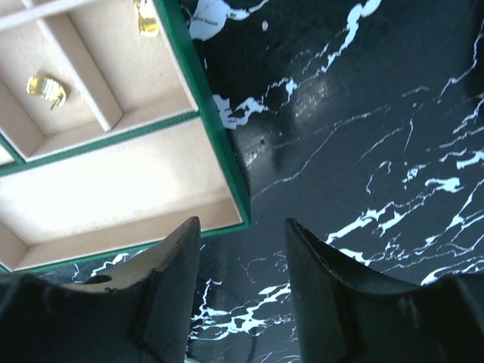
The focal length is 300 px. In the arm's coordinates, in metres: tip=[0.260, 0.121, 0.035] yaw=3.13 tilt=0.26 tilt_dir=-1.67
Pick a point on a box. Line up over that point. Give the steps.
Box: pixel (104, 170)
Spot straight below the gripper: (241, 215)
Offset right in the image ≈ -0.072 m
Offset up in the image ≈ 0.018 m
Image right, in the arm's axes = (cos(yaw), sin(yaw)) = (cos(3.13), sin(3.13)) = (-1.000, 0.012)
Image up, in the arm's axes = (-sin(yaw), cos(yaw)) = (-0.012, -1.000)
Move = offset right * image right + offset up * image up = -0.072 * (-1.000, 0.012) + 0.018 * (-0.012, -1.000) = (0.072, -0.019) m
Goal = tip + move = (0.260, 0.121) + (0.072, -0.019) = (0.332, 0.102) m
Length of the move = sqrt(0.072^2 + (-0.019)^2) = 0.074 m
Lined up before moving (within 0.02 m)? 0.074 >= 0.02, so no
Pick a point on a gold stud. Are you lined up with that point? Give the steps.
Gold stud: pixel (41, 86)
Spot straight below the gripper: (241, 215)
Offset right in the image ≈ -0.083 m
Offset up in the image ≈ 0.065 m
Image right, in the arm's axes = (cos(yaw), sin(yaw)) = (cos(3.13), sin(3.13)) = (-1.000, 0.012)
Image up, in the arm's axes = (-sin(yaw), cos(yaw)) = (-0.012, -1.000)
Move = offset right * image right + offset up * image up = -0.083 * (-1.000, 0.012) + 0.065 * (-0.012, -1.000) = (0.082, -0.066) m
Goal = tip + move = (0.260, 0.121) + (0.082, -0.066) = (0.342, 0.055) m
Length of the move = sqrt(0.082^2 + (-0.066)^2) = 0.105 m
Lined up (within 0.02 m)? 0.105 >= 0.02, so no
